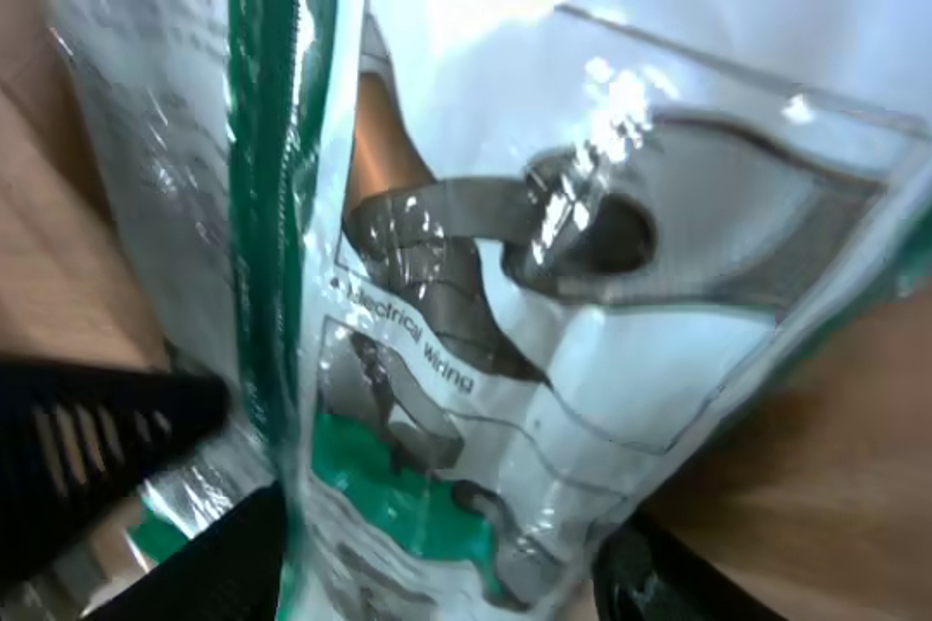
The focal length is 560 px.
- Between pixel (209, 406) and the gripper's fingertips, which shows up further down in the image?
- the gripper's fingertips
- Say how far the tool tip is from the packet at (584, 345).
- 1.7 inches
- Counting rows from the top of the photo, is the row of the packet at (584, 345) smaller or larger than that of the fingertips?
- smaller
